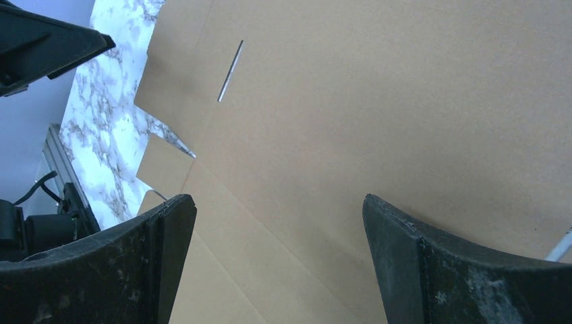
- How far in the gripper's pointing direction does the cardboard located at (396,99) lie beyond the fingertips?
1. 0.10 meters 2. 0.06 meters
- 2.
- Looking at the gripper, is the cardboard located at (396,99) off to its left or its right?
1. right 2. left
- 1.
